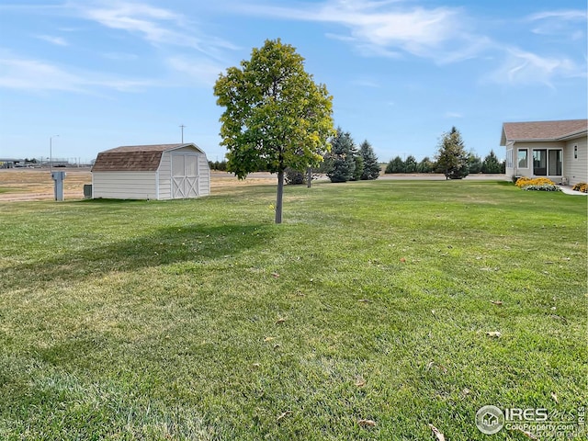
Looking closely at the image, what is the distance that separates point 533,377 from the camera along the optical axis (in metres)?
2.65

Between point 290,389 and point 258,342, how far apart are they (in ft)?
2.45

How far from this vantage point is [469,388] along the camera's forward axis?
8.29 feet

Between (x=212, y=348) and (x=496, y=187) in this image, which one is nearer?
(x=212, y=348)

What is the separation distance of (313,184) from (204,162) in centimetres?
1220

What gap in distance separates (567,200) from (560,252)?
1105 centimetres

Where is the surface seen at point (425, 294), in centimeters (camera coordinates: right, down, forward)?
(152, 86, 438)

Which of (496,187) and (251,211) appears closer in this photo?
(251,211)

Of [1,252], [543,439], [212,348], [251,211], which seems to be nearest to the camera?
[543,439]

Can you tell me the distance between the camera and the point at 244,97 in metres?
8.29

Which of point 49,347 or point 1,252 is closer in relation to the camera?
point 49,347

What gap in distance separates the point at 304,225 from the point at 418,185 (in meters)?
21.0

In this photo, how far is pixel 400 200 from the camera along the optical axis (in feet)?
53.0

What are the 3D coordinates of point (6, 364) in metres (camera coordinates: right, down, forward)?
(-2.14, 1.07, 2.83)

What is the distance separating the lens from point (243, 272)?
5359 mm

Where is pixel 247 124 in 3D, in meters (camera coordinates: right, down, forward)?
(-0.99, -2.05, 8.09)

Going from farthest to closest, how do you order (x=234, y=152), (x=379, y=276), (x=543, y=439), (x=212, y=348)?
(x=234, y=152)
(x=379, y=276)
(x=212, y=348)
(x=543, y=439)

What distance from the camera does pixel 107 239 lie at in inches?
305

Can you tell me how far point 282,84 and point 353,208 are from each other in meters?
5.95

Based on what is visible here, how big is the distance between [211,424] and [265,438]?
0.34 metres

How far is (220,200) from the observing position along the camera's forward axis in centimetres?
1705

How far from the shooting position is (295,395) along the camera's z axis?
2.46 m

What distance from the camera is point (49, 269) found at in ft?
18.0
